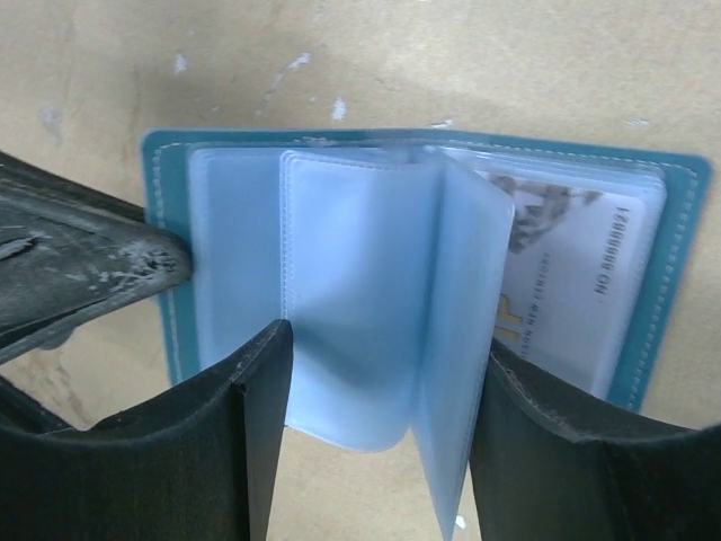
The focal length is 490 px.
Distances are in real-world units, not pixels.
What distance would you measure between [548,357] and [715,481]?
0.111 meters

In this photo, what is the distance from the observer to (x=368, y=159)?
12.1 centimetres

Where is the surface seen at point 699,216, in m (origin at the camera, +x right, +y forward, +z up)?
(0.092, 0.129, 0.015)

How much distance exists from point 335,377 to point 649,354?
95 millimetres

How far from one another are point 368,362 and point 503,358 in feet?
0.144

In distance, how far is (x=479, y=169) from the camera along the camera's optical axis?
139mm

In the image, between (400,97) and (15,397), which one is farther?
(15,397)

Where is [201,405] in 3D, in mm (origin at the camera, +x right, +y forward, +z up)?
(-27, 82, -23)

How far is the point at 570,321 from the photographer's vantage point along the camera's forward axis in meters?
0.139

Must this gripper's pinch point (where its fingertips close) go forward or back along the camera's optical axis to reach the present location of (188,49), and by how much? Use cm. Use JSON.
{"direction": "forward", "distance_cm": 3.8}

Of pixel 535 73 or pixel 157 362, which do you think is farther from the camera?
pixel 157 362

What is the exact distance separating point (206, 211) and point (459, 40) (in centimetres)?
8.9

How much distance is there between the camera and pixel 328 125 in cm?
17.0

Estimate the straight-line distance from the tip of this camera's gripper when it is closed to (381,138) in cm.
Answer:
6.3

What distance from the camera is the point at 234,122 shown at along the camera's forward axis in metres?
0.187

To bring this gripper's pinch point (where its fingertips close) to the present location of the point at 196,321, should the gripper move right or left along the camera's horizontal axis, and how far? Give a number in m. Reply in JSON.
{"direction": "left", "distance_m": 0.050}

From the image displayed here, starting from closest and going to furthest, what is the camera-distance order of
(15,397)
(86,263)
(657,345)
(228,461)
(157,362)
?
(228,461), (86,263), (657,345), (157,362), (15,397)

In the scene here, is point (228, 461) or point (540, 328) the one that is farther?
point (540, 328)

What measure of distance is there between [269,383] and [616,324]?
0.314 ft

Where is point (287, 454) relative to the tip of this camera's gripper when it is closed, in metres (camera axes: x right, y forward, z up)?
(-0.037, 0.076, -0.067)

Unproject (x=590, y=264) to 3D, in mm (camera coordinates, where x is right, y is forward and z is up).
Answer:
(64, 132, 2)

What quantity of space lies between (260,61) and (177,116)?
0.151 feet

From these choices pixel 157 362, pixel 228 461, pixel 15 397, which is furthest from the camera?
pixel 15 397

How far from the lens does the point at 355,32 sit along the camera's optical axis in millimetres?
157

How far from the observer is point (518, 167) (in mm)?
135

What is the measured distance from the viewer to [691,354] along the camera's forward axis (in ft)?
0.456

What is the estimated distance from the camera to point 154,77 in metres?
0.198
